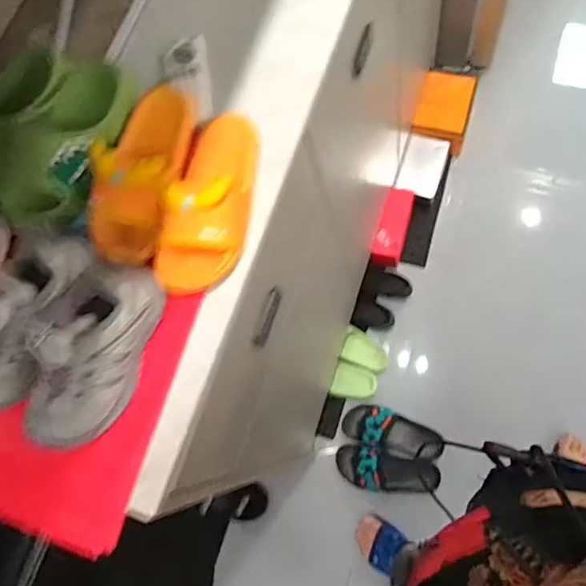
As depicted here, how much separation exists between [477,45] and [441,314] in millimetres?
1051

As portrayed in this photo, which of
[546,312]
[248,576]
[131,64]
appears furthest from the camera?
[546,312]

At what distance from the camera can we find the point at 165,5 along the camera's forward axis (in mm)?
620

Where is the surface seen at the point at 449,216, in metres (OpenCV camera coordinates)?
(0.642, -0.312, 2.070)

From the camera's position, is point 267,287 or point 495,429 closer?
point 267,287

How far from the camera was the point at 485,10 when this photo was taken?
4.540 feet

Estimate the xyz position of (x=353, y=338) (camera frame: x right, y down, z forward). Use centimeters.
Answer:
(17.0, 12.5, 145.1)

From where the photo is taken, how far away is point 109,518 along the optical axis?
0.51 m

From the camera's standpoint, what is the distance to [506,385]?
77.58 inches

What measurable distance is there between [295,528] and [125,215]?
3.649 feet

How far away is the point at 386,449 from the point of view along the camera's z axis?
4.464 feet

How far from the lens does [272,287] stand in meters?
0.62

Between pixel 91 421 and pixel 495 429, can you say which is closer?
pixel 91 421

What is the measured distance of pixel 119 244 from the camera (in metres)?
0.54

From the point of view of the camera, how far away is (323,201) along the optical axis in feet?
2.50

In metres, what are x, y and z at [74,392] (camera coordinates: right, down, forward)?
(-0.192, 0.087, 0.487)

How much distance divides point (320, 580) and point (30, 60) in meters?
1.30

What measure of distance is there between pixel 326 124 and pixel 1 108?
14.17 inches

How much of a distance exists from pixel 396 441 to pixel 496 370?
2.724 feet

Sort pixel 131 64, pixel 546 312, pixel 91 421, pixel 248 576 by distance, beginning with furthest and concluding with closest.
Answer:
pixel 546 312
pixel 248 576
pixel 131 64
pixel 91 421

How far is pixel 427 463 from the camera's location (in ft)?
4.53

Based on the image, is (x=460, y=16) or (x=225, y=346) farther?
(x=460, y=16)

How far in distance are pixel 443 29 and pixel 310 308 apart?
930 mm
